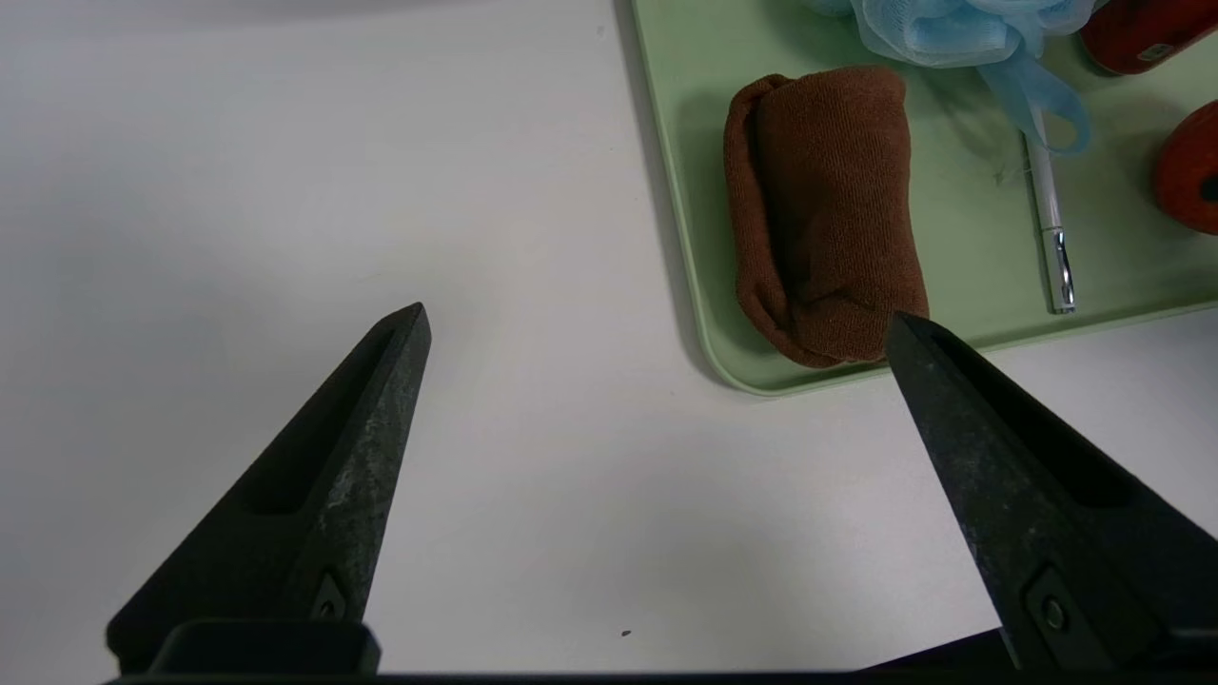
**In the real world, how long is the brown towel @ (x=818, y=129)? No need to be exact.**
Somewhere around 0.12 m.

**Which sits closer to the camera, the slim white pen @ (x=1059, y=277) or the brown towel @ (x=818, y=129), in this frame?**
The brown towel is closer.

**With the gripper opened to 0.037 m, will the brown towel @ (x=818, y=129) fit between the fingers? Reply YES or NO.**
NO

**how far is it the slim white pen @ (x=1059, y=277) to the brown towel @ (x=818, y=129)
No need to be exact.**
Somewhere around 0.18 m.

